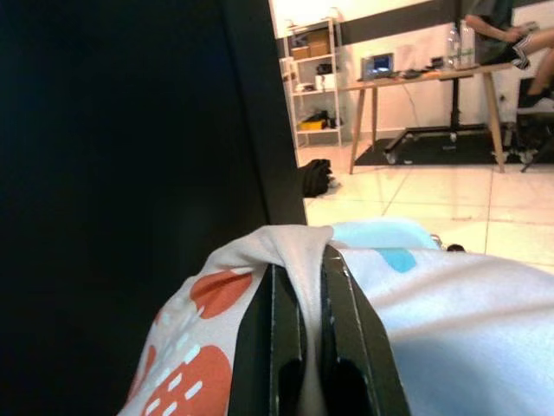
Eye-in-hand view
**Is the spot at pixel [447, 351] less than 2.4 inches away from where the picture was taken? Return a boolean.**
false

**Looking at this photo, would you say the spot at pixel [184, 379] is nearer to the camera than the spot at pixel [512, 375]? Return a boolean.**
false

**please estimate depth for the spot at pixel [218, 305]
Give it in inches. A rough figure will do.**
5

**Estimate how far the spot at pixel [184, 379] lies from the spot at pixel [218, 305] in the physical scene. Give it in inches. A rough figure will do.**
1

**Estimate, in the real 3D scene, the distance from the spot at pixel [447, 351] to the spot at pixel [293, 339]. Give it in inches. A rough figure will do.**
2

